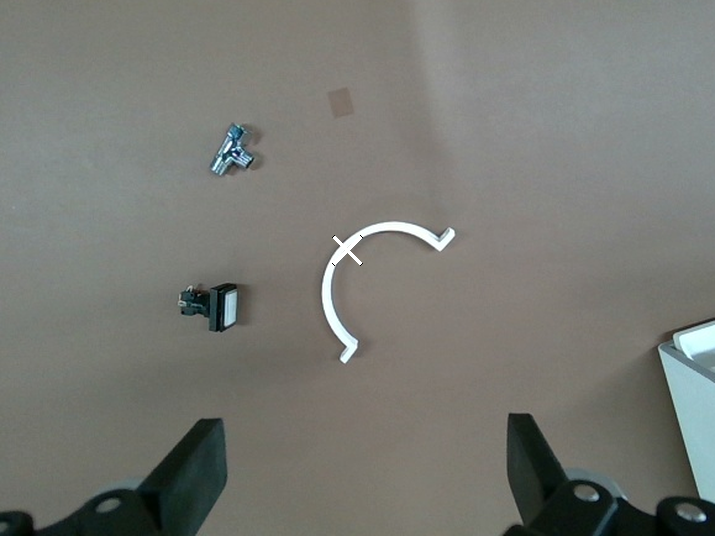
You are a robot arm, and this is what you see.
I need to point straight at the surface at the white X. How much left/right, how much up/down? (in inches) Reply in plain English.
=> 2 inches left and 1 inch up in the gripper's own frame.
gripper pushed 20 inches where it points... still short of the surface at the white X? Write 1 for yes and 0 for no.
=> 0
